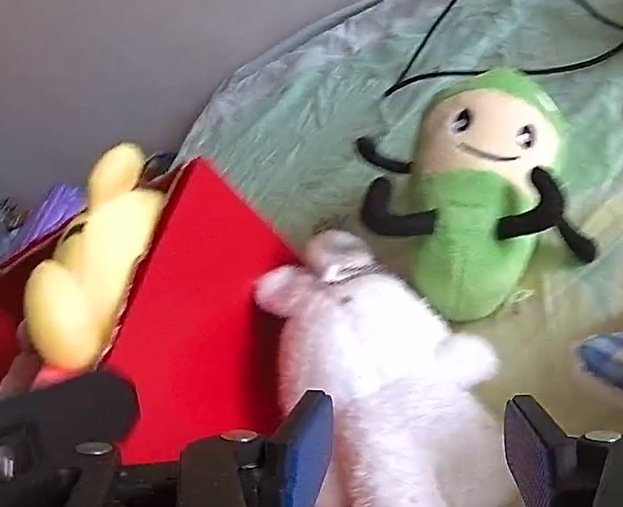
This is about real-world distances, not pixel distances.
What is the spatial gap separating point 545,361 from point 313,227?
22.4 cm

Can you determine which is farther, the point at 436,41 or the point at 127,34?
the point at 127,34

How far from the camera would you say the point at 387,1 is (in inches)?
24.59

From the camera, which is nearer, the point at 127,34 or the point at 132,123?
the point at 127,34

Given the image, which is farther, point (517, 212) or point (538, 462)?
point (517, 212)

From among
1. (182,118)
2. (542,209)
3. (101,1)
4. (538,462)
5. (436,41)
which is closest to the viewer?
(538,462)

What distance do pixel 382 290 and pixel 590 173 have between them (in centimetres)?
13.8

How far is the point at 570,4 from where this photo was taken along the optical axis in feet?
1.449

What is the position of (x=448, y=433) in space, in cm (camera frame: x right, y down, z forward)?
(5.2, 7.0, 24.8)

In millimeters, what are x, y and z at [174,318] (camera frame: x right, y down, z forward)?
(-61, 29, 292)

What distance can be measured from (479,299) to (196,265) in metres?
0.133

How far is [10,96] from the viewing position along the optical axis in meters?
0.961

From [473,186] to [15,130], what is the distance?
0.941 meters

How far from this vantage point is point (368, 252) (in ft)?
1.041

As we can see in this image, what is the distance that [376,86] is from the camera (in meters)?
0.548

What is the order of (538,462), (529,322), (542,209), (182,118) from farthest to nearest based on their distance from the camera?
(182,118) > (529,322) > (542,209) > (538,462)

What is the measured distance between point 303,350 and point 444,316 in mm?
73

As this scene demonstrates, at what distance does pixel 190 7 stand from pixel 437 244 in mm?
568

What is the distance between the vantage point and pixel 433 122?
1.063 feet

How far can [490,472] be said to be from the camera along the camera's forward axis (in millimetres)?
242

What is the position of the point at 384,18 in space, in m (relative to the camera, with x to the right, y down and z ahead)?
(0.066, -0.229, 0.618)

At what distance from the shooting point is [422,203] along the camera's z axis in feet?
0.999

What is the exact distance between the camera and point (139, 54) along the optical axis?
2.700 feet
